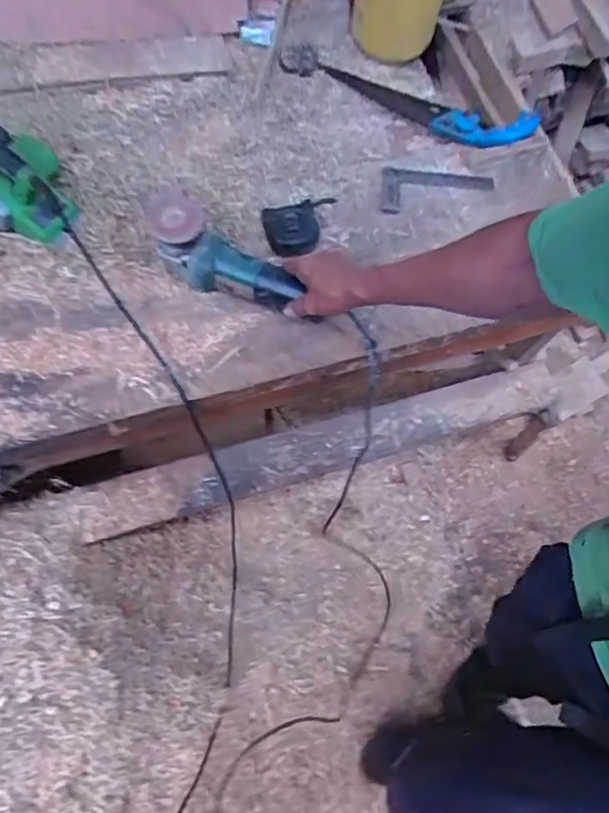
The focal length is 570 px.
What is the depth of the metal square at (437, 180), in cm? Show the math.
Endpoints: (381, 188), (494, 188)
Real size ~ 19.4 cm
Size in the image = 494 - 381 = 113 px
Distance from the camera = focal length * real size / size in the image = 570 * 19.4 / 113 = 97.9 cm
